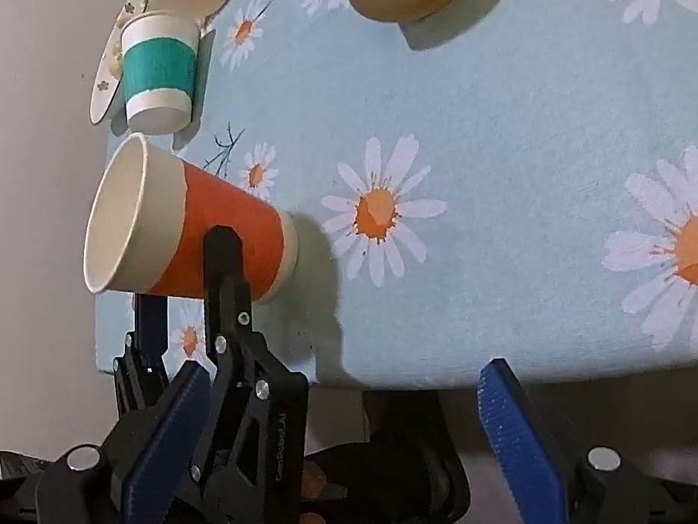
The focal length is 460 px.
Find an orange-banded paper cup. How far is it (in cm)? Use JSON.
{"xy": [154, 211], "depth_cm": 16.7}
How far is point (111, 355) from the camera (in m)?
0.46
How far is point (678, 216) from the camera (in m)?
0.11
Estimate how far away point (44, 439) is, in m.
0.63
